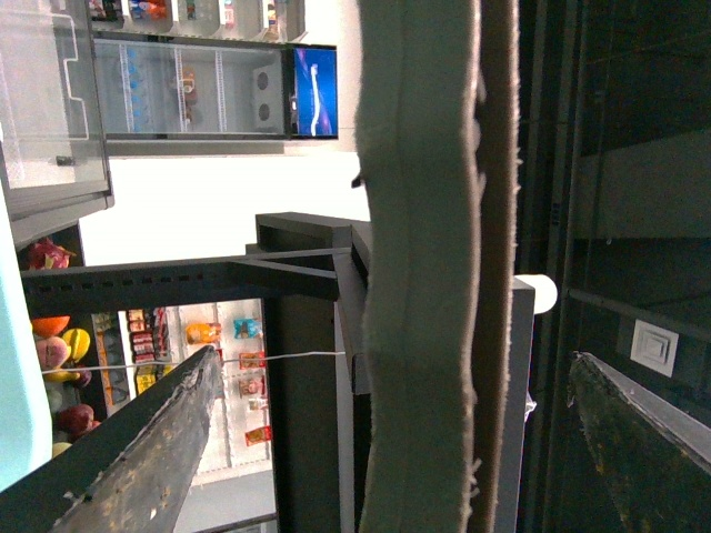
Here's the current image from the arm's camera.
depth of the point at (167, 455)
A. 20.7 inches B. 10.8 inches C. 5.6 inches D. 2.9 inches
D. 2.9 inches
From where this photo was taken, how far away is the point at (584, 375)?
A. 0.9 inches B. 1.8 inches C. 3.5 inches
C. 3.5 inches
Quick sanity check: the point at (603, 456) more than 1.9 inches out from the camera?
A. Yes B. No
A. Yes
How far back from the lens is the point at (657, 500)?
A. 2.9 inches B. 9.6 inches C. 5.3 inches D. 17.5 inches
A. 2.9 inches
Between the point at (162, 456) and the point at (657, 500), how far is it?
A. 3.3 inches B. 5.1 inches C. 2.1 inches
A. 3.3 inches
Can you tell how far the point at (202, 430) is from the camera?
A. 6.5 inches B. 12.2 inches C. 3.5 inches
C. 3.5 inches
